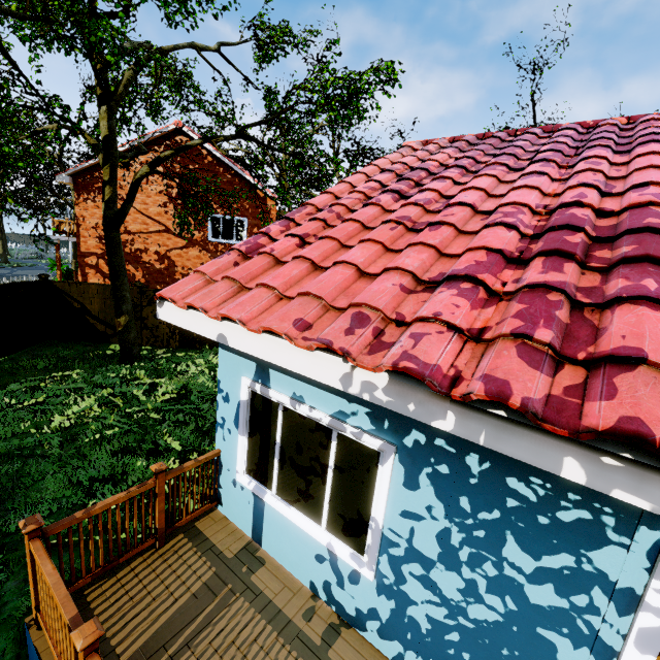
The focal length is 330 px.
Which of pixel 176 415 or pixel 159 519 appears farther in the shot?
pixel 176 415

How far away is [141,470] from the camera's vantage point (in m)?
6.19

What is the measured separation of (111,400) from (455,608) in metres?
9.37

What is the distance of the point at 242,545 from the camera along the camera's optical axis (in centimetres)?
410

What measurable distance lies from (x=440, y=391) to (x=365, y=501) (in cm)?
180

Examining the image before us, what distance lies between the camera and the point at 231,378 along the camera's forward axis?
407 cm

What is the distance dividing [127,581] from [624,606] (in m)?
4.34

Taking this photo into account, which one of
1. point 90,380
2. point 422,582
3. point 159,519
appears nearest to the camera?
point 422,582

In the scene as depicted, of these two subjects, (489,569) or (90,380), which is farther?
(90,380)

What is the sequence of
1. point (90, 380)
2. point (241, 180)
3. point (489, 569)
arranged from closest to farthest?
point (489, 569)
point (90, 380)
point (241, 180)

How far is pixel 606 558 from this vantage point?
2.00 m

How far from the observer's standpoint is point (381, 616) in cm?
309

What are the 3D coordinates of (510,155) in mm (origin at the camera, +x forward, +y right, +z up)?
(4684, 2569, 2481)

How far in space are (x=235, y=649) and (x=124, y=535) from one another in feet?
9.03

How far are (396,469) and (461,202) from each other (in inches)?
112

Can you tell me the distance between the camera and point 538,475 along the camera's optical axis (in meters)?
2.17

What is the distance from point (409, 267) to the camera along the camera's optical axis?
2.78 metres

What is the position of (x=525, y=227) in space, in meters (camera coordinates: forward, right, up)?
(3.05, 1.81, 0.95)

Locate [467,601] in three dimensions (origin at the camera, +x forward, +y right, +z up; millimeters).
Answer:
(2564, 1070, -2112)

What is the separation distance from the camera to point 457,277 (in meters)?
2.54

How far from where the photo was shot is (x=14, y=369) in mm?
10398

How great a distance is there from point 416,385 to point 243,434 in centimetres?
276

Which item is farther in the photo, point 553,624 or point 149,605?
point 149,605
